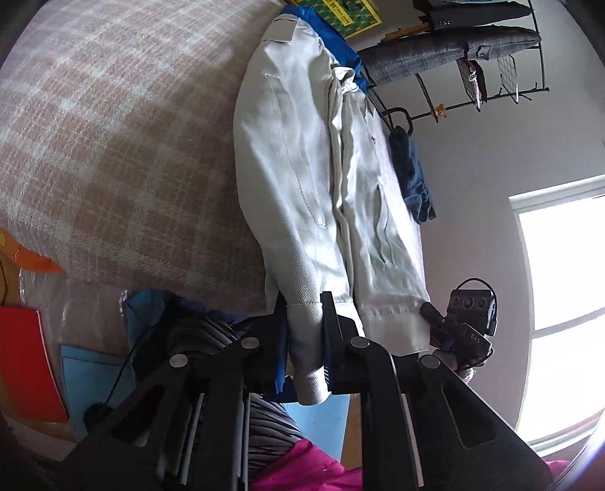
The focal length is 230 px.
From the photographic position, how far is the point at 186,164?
14.8 centimetres

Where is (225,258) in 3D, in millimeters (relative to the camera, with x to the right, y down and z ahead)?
(-55, 14, 161)

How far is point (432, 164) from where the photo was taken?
144.8 cm

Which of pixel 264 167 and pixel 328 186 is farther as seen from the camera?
pixel 328 186

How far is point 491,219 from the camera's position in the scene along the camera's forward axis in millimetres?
1081

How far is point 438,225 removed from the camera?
130.8cm

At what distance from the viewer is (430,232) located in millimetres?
1326

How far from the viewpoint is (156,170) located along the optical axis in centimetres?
13.1

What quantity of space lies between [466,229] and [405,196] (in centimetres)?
87.5

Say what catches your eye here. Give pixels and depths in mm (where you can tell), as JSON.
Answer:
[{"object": "pale cream jacket", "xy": [303, 170], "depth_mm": 201}, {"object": "blue garment", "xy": [332, 33]}, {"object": "bright window", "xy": [559, 301]}, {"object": "pink plaid blanket", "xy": [113, 151], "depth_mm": 106}, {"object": "dark blue cloth", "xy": [412, 170], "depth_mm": 615}, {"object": "black rack", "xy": [427, 96], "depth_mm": 1005}]

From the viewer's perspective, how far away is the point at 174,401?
0.155 feet

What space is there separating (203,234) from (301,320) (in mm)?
93

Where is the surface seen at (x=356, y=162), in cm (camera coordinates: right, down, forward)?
(8.0, -11.5, 33.4)

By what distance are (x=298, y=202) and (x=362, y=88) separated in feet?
1.469

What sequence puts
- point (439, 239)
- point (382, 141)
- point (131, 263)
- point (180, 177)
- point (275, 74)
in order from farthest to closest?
point (439, 239), point (382, 141), point (275, 74), point (180, 177), point (131, 263)

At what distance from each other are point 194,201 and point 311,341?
12.0 centimetres

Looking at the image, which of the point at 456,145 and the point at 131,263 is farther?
the point at 456,145

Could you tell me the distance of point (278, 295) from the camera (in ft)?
0.376
